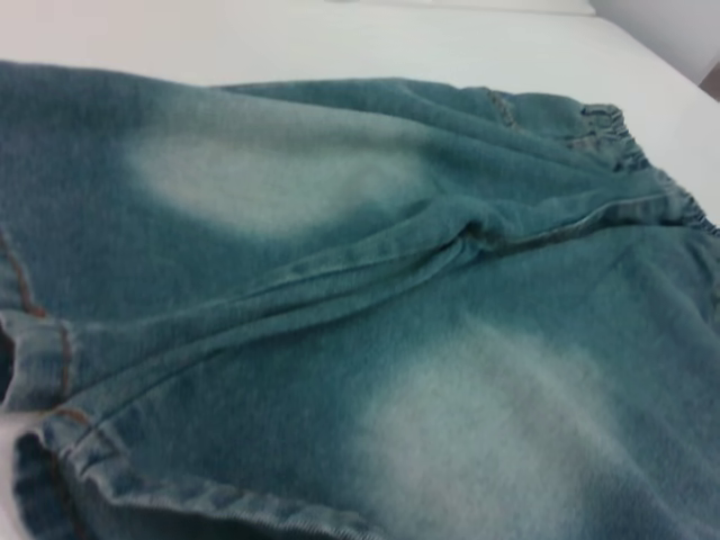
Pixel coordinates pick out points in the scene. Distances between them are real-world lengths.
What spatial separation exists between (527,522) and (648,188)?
0.279 m

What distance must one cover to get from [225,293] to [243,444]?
71mm

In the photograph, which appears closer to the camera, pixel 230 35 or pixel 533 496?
pixel 533 496

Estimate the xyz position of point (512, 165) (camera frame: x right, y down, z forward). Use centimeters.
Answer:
(10.3, -7.0, 44.4)

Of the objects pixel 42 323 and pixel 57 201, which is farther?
pixel 57 201

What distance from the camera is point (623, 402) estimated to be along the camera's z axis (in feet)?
1.141

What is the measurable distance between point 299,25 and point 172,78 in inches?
5.89

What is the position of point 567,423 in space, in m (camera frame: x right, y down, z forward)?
(0.100, 0.070, 0.321)

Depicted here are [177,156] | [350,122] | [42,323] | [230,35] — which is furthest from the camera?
[230,35]

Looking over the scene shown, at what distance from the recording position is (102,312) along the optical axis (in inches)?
10.39

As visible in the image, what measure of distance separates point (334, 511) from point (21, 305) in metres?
0.135

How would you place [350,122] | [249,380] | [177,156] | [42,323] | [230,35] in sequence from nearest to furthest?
[42,323] < [249,380] < [177,156] < [350,122] < [230,35]

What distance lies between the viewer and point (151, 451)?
23.2 cm

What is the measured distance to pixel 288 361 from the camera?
282mm

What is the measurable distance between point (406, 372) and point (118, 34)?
268mm

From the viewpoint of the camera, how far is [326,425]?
268 millimetres

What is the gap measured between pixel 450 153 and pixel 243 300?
207 mm

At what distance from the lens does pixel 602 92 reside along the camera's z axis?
67.4 cm

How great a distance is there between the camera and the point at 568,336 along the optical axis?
0.366m

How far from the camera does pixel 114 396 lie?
0.231 m

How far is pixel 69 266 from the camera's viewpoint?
0.274 meters

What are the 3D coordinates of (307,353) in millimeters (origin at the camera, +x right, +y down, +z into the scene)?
(-19, 34, 288)

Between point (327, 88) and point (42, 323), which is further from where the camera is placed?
point (327, 88)
